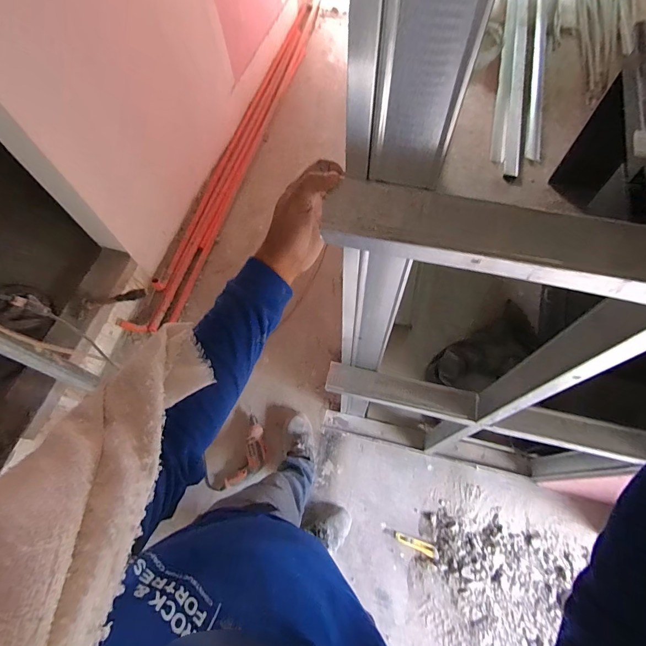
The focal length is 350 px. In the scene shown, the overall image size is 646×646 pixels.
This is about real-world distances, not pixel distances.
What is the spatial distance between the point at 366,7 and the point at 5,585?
407 millimetres

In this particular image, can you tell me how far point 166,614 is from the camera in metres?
0.226

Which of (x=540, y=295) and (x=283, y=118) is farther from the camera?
(x=283, y=118)

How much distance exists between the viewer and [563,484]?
3.803 feet

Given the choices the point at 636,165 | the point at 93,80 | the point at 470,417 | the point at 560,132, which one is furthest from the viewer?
the point at 560,132

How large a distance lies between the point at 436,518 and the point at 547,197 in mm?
1673

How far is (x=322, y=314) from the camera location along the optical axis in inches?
61.68

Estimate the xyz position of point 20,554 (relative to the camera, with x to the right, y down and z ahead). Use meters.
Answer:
(-0.150, 0.115, 0.172)

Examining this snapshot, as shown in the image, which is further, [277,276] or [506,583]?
[506,583]

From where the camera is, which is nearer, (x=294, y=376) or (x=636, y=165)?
(x=636, y=165)

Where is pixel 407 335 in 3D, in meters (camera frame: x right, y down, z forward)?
(0.392, 0.060, 1.618)

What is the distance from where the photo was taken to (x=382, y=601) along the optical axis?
1.206 meters

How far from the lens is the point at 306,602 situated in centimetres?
33.8

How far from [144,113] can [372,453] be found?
6.334 ft

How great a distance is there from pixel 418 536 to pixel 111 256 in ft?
5.686

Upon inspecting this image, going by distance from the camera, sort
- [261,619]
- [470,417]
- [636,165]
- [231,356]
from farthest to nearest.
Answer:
[636,165] → [470,417] → [231,356] → [261,619]

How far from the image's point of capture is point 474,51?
267 mm

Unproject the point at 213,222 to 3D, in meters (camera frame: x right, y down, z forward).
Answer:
(-0.601, -0.550, 1.896)

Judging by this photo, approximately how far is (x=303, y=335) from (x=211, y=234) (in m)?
0.803

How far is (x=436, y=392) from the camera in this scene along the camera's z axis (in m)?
0.888

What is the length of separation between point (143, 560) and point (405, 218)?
14.60 inches

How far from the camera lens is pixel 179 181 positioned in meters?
1.884

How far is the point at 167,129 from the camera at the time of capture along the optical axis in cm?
182.1
